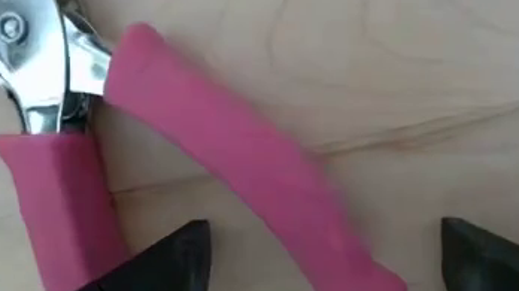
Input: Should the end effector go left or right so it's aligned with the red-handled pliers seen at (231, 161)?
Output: left
